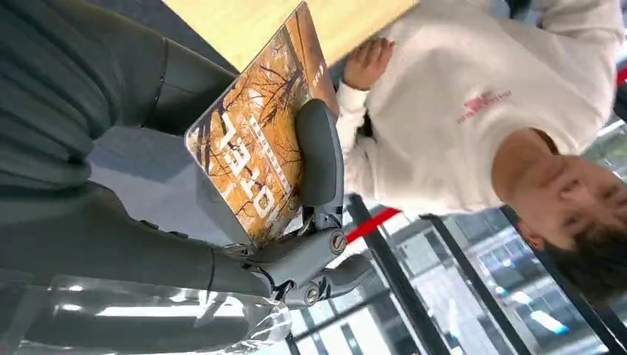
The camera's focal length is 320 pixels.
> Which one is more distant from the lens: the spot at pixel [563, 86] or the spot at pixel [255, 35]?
The spot at pixel [563, 86]
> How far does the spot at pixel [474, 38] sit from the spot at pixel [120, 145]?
1417 mm
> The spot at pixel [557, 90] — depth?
527 mm
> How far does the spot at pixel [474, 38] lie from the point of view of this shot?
555 mm
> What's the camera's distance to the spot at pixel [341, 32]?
518 mm
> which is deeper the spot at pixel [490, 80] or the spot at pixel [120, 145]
The spot at pixel [120, 145]
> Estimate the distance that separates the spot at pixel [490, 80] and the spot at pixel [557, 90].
106 mm
